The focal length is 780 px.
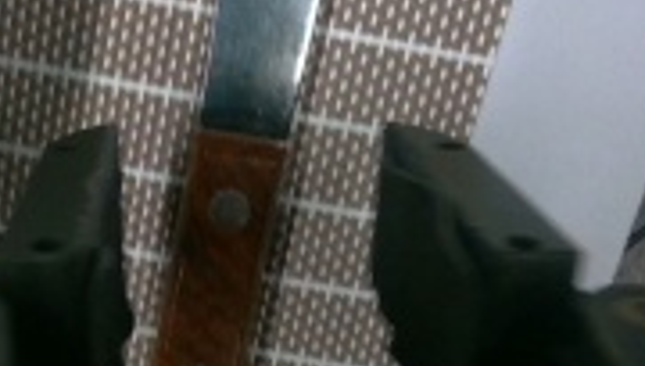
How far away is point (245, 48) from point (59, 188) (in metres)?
0.041

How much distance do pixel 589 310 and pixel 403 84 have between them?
51 mm

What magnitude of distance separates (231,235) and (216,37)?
0.031 meters

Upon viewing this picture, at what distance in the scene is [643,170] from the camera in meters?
0.128

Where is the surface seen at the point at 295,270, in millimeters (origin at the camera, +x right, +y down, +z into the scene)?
(-5, 14, 128)

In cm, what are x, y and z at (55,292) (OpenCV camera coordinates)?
(-2.6, 1.1, 7.2)

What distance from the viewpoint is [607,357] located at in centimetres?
7.2

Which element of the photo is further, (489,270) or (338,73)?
(338,73)

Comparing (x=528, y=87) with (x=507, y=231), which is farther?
(x=528, y=87)

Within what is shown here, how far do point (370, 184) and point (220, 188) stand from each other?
24 millimetres

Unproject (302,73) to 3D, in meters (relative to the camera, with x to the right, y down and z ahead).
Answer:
(-0.003, -0.016, 0.118)

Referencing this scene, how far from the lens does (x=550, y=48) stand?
0.121m

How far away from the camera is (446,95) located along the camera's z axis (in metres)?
0.121

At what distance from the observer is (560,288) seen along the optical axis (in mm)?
80

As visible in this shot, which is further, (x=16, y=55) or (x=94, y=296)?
(x=16, y=55)

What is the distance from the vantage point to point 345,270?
128 millimetres

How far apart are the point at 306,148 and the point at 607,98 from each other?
1.77 inches

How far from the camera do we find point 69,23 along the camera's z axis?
11.2 cm

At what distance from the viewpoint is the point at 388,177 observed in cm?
9.9

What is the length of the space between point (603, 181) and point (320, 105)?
4.5 centimetres

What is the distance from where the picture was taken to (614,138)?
126 millimetres
